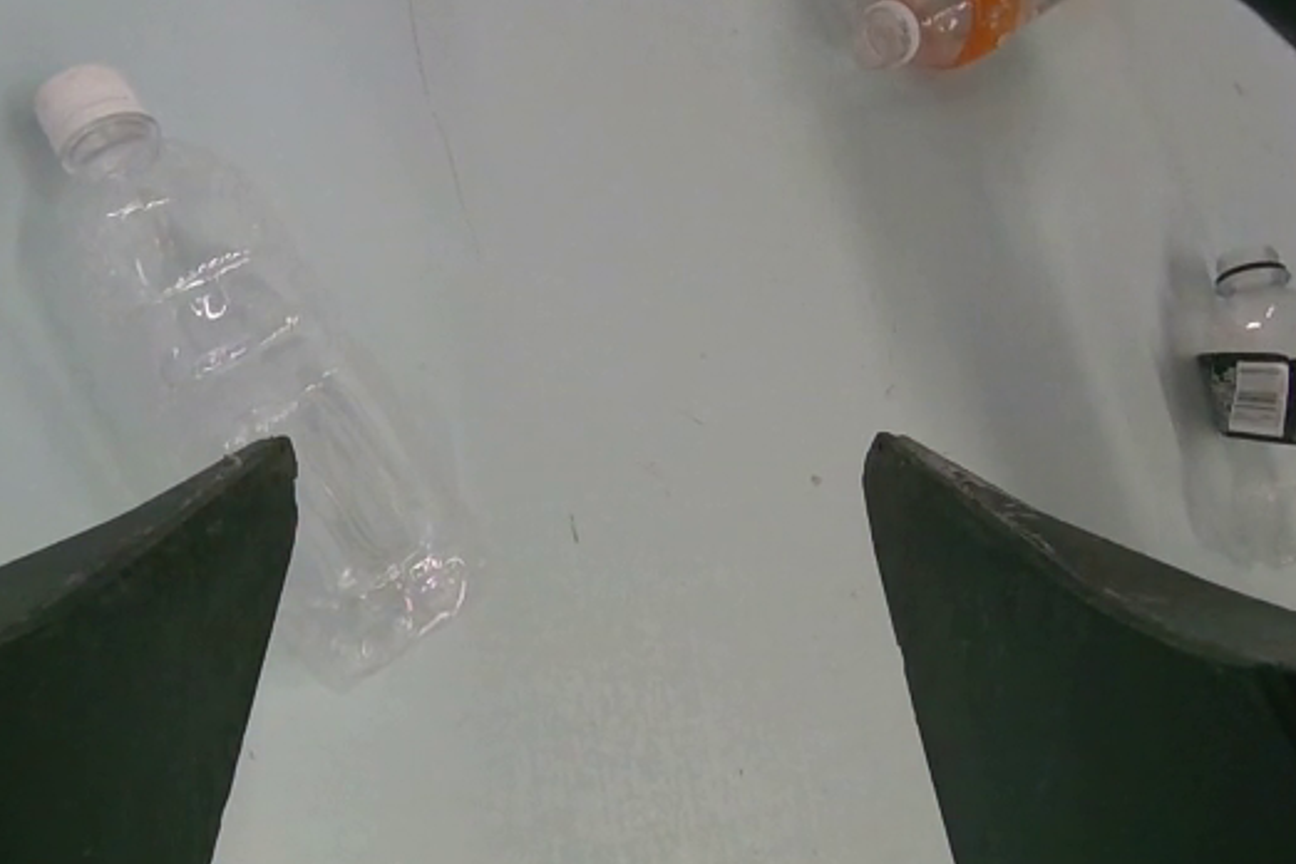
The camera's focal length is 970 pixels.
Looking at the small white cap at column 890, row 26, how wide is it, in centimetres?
2.8 centimetres
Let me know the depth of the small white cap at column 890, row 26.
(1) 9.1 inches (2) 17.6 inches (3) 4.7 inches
2
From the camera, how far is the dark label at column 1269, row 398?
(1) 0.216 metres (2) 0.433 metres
2
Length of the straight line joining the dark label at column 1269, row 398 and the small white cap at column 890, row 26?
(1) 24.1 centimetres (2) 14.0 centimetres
1
